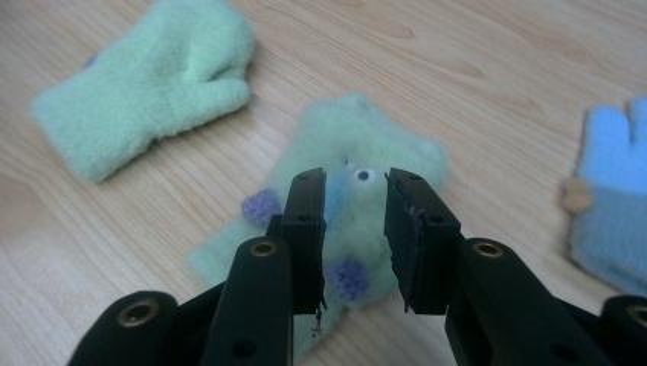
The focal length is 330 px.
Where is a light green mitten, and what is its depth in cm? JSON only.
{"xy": [160, 83], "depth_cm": 16.1}
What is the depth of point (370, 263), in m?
0.11
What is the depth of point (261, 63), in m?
0.20
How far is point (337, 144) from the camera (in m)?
0.13
